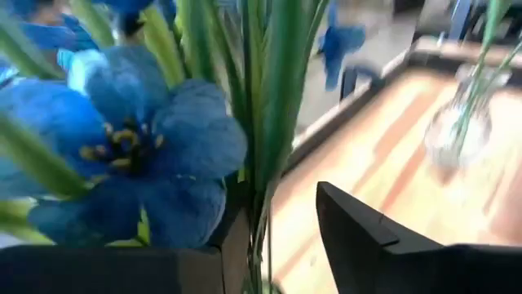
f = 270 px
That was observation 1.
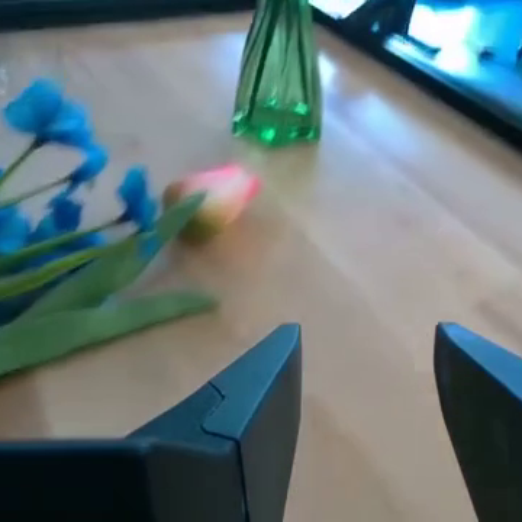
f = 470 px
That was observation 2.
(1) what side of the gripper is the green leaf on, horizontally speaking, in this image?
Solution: left
